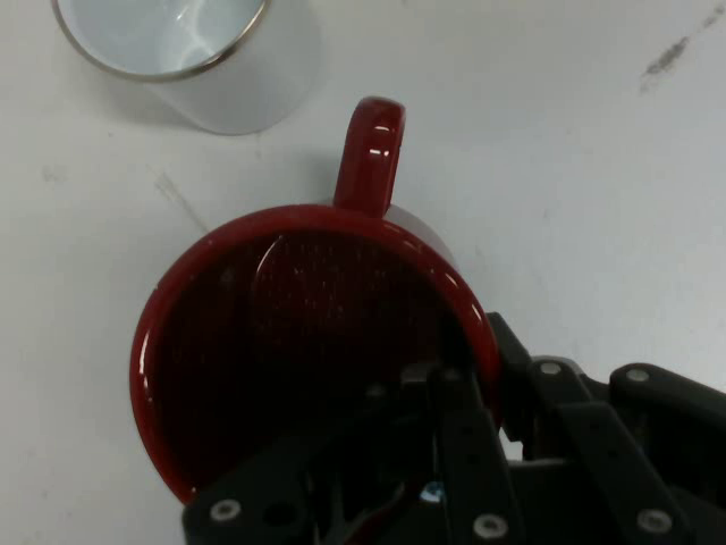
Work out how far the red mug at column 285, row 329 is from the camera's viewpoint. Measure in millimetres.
235 mm

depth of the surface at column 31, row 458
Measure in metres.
0.303 m

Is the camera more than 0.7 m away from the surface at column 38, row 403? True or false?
false

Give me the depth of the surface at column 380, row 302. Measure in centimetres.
22.8 cm

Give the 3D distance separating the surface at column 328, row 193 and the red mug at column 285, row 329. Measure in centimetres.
8.0 cm

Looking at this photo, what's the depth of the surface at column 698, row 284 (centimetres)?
26.4 cm

